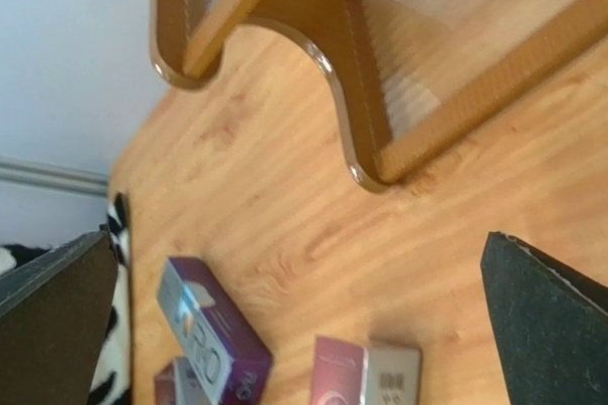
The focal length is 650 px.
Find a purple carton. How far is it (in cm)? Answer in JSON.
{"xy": [228, 355], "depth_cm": 51.8}
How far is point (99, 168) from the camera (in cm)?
107.4
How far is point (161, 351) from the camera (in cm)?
74.0
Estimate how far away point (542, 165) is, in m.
0.341
